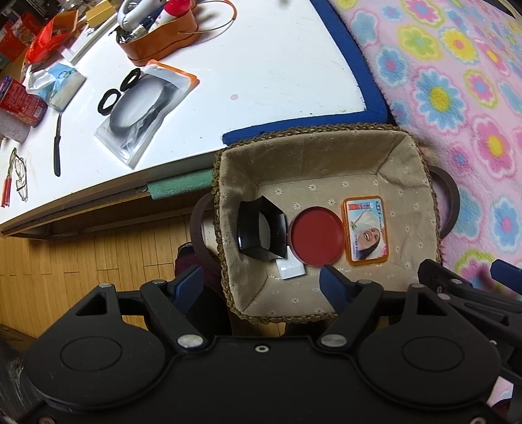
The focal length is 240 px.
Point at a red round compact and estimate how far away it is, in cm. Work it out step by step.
Pixel: (316, 233)
Edges: (289, 245), (343, 227)
Span in pixels = √((343 − 289)² + (245 − 227)²) = 57 px
Physical span ≈ 7.4 cm
Depth = focal length × physical span ÷ span in pixels = 240 × 7.4 ÷ 57 = 31.2 cm
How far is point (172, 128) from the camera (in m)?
0.31
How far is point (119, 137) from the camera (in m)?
0.30
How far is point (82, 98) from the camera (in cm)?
35.0
